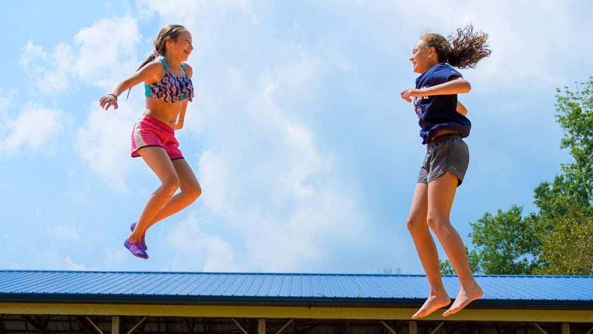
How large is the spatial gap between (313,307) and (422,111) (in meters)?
9.85

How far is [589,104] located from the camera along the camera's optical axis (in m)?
35.1

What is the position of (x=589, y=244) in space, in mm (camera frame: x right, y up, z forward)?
(12643, -3423, 29368)

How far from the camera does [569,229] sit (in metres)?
31.2

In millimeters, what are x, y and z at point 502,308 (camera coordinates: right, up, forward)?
(4148, -2880, 13431)

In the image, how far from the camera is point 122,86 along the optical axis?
3985 millimetres

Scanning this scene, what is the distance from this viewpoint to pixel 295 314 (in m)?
13.4

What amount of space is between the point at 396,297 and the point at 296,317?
209 centimetres

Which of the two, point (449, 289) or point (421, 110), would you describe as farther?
point (449, 289)

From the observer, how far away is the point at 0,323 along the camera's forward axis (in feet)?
54.6

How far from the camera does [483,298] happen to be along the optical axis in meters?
13.4

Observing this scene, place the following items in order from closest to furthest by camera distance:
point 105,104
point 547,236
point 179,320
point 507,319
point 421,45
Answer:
1. point 105,104
2. point 421,45
3. point 507,319
4. point 179,320
5. point 547,236

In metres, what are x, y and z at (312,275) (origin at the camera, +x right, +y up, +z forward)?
(0.45, -3.24, 19.30)

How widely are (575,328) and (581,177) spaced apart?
20.8m

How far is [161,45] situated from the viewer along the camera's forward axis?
173 inches

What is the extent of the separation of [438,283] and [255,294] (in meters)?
10.0

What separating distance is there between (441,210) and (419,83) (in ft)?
2.75

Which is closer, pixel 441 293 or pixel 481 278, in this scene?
pixel 441 293

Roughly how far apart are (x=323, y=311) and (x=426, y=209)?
9.79 m

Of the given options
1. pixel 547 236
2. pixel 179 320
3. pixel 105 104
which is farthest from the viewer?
pixel 547 236

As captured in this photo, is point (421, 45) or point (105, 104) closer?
point (105, 104)

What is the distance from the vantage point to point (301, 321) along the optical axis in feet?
52.3

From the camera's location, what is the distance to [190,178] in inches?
168
